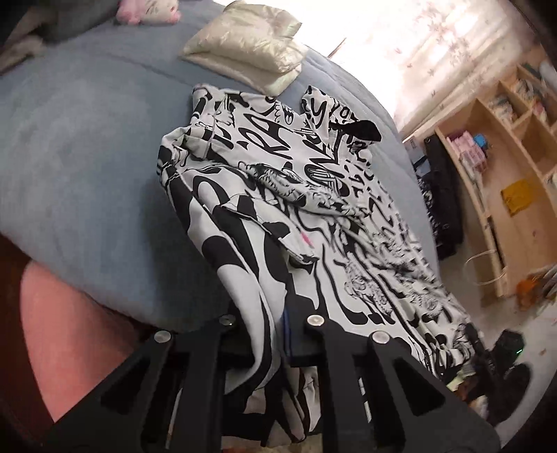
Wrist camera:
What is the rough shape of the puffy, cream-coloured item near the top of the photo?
It is roughly rectangular, with soft, puffy sides.
Depth estimate for point <119, 155>, please. (Unit: millimeters)
245 mm.
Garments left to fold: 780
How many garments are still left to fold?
780 garments
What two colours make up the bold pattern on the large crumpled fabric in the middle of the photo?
The patterned fabric is black and white.
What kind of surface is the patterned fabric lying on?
It is lying on a flat, cloth-covered surface that looks like a bed.
